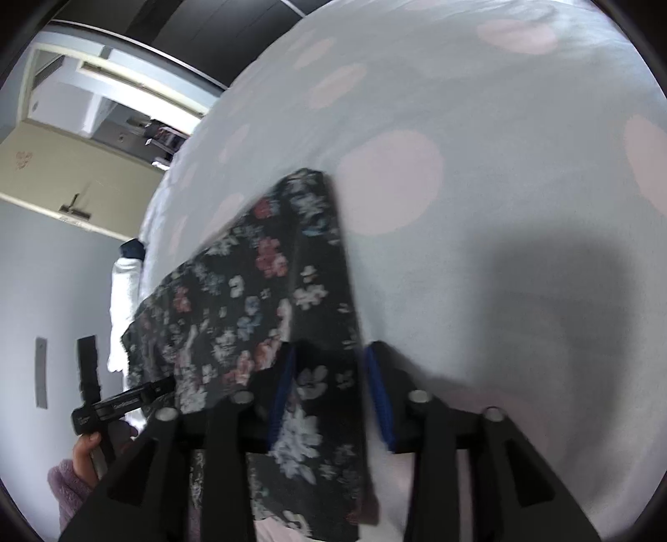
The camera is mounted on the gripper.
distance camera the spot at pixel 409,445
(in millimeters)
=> 66 millimeters
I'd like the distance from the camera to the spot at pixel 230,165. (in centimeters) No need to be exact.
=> 31 centimeters
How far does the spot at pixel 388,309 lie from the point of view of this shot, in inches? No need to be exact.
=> 5 inches
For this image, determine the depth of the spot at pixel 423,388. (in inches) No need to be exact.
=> 4 inches
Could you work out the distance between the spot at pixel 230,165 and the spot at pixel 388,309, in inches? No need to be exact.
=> 12 inches
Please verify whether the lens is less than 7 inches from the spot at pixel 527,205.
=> Yes
